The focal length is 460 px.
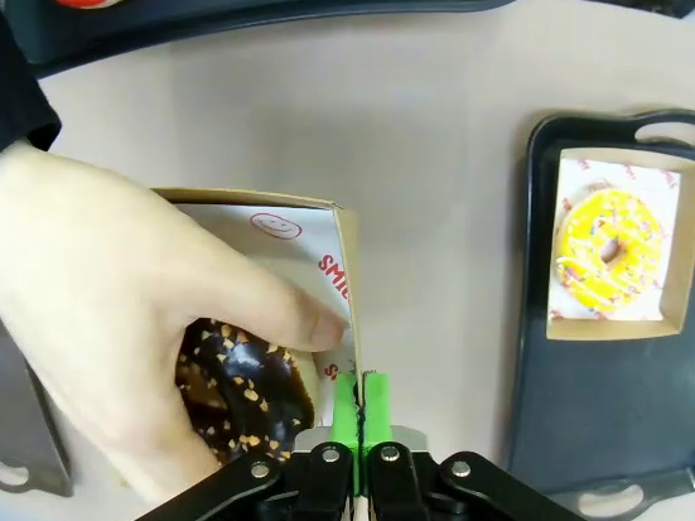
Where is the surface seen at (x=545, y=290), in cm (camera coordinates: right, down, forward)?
(15.0, 2.2, 32.6)

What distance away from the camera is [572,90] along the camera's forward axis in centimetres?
30.9

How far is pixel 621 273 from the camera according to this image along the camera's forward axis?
1.001 feet

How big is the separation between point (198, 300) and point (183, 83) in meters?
0.268

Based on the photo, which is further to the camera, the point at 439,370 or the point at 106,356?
the point at 439,370

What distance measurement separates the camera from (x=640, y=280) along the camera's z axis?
1.007 ft

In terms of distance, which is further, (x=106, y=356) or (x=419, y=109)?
(x=419, y=109)

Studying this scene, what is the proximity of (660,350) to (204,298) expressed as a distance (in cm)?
40.9

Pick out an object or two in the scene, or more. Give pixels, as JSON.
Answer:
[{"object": "chocolate donut", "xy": [245, 387]}]

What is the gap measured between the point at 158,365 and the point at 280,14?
263 millimetres

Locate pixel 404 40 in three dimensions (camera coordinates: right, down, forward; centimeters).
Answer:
(4.1, -16.4, 31.3)

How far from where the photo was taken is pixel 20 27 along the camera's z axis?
0.316 metres

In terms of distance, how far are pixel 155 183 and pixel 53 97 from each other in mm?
140

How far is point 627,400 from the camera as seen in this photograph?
37.0cm

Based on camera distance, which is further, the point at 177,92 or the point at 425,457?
the point at 177,92

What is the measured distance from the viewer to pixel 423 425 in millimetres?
395

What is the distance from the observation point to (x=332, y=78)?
0.326 metres

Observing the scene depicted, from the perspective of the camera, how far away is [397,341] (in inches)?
14.72
